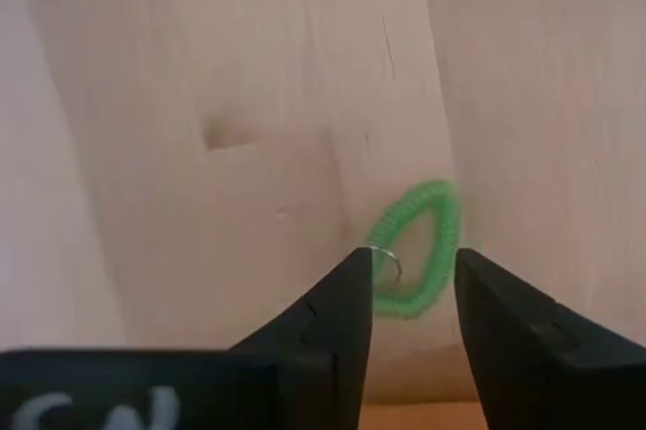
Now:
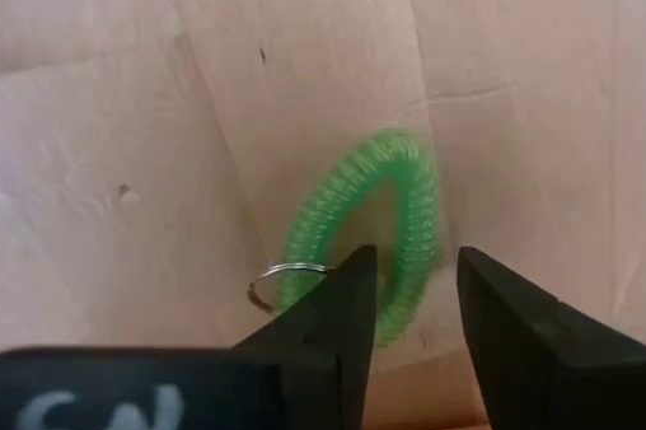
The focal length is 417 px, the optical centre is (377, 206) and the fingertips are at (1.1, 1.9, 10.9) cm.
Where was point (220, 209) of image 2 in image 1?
[331, 224]
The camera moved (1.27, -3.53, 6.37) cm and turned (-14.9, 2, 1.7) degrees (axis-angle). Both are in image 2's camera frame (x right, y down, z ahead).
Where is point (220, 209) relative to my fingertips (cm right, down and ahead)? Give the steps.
In image 1: (331, 224)
Lens distortion: small
With the camera's turn undone = (331, 224) rotated by (14.9, -2, -1.7) degrees = (314, 116)
Disparity in x = 314 - 220 = 94 px
Pixels from centre = 314 - 377 = -63 px
Depth = (focal length * move right - pixels from centre * move ahead) / disparity = (417 * 1.27 - (-63) * 6.37) / 94 = (529.59 - (-401.31)) / 94 = 930.9 / 94 = 9.9 cm
Right of the camera = (x - centre x) * depth / focal length = (220 - 377) * 9.9 / 417 = -3.7 cm
Down from the camera = (y - centre y) * depth / focal length = (209 - 206) * 9.9 / 417 = 0.1 cm
Offset = (right, down, depth) - fingertips = (-3.7, 0.1, 9.9) - (1.1, 1.9, 10.9) = (-4.8, -1.8, -1.0) cm
Between the fingers? no
